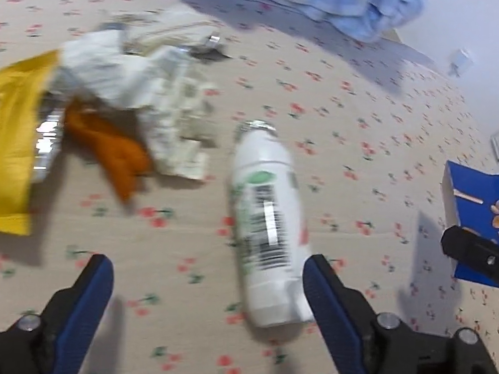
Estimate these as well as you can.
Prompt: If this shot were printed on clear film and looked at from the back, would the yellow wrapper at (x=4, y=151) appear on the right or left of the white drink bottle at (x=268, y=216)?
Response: Right

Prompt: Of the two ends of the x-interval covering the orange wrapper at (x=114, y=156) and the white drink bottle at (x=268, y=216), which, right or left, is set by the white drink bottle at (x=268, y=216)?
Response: Right

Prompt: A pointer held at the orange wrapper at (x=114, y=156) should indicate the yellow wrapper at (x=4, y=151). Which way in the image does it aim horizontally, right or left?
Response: Left

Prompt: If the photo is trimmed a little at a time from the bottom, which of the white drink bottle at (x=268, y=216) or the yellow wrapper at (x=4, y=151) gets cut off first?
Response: The white drink bottle

